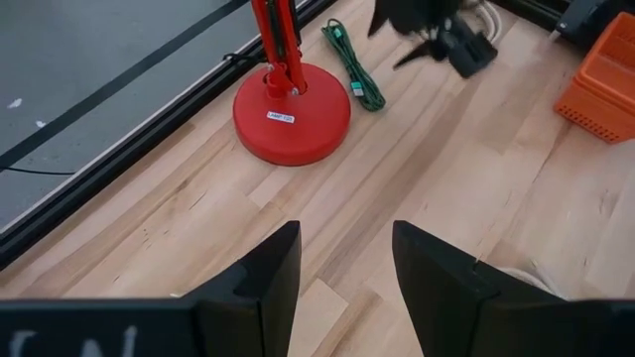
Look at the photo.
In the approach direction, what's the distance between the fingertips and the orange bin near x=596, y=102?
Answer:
12.0 inches.
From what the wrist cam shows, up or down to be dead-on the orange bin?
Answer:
Up.
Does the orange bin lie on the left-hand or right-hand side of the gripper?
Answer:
Right.
